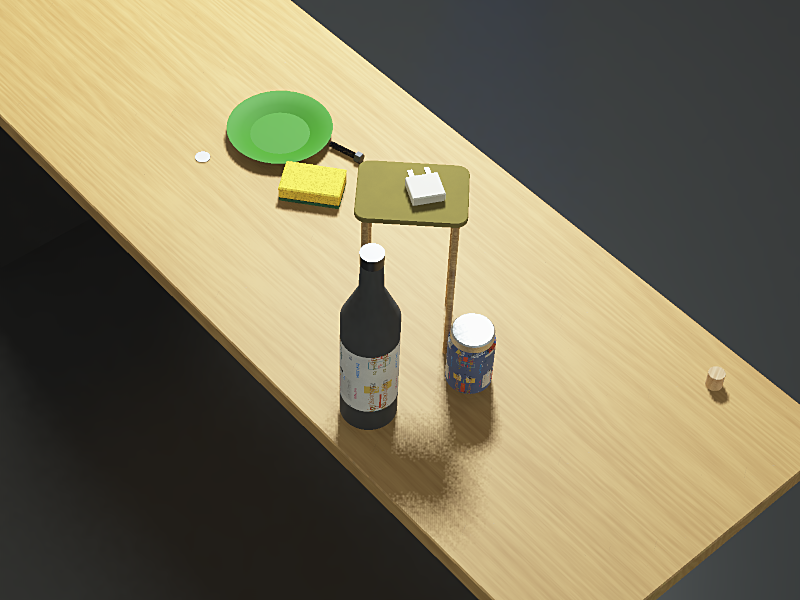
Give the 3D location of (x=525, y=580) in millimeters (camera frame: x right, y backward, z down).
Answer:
(153, -1969, 341)

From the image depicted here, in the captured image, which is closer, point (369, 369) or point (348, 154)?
point (369, 369)

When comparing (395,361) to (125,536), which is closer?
(395,361)

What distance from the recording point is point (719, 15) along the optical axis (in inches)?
143.79

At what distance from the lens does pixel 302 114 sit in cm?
248.7

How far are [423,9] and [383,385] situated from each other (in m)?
1.764

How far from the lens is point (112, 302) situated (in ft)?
9.991

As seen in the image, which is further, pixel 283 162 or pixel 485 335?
pixel 283 162

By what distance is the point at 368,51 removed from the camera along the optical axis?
11.599 ft

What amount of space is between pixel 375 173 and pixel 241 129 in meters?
0.470

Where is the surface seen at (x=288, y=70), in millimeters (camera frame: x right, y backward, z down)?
(-176, -2562, -363)

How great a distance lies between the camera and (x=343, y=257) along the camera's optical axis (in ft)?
7.564

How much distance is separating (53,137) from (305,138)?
38.0 centimetres

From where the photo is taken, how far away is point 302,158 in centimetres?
240.8

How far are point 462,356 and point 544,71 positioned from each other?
1.547 meters

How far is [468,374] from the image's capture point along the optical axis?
2.114 metres

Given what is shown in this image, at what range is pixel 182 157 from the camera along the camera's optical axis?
2.427 meters
